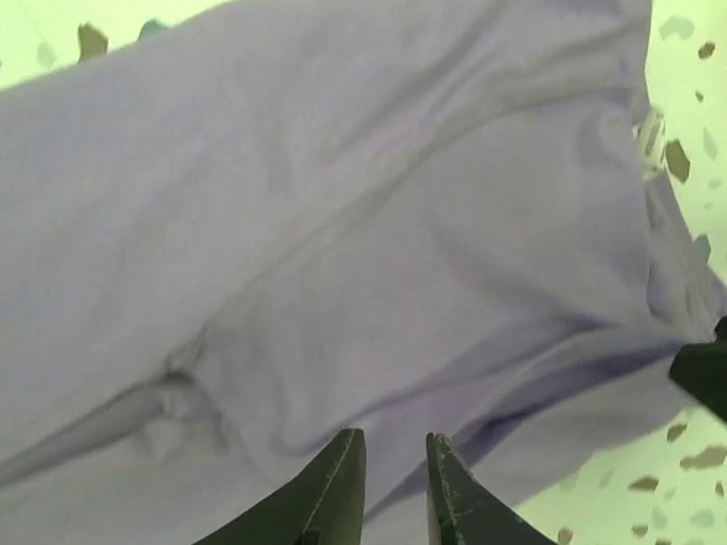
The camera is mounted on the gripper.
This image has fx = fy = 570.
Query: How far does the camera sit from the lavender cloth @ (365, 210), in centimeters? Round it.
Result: 23
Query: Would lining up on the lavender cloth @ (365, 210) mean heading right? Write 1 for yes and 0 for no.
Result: 0
